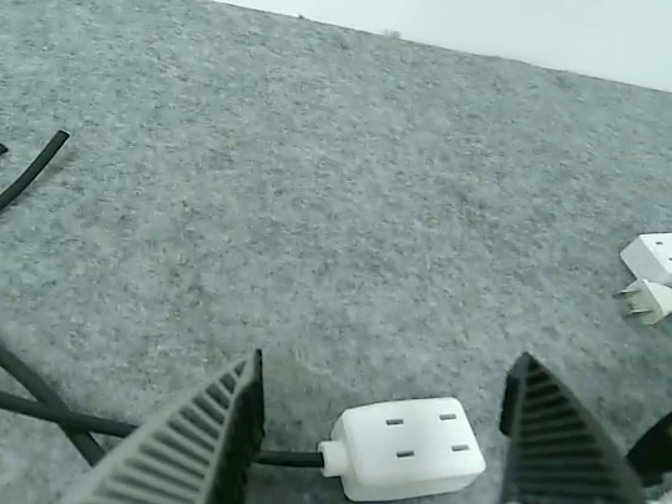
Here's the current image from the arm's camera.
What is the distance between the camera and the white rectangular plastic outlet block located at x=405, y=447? 0.191 m
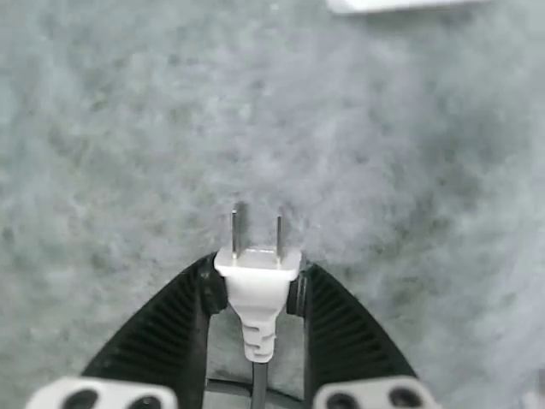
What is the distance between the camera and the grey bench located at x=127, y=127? 0.101 m
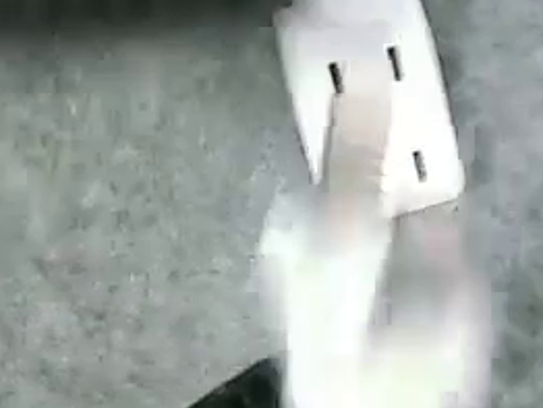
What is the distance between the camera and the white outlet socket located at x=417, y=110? 0.186 m
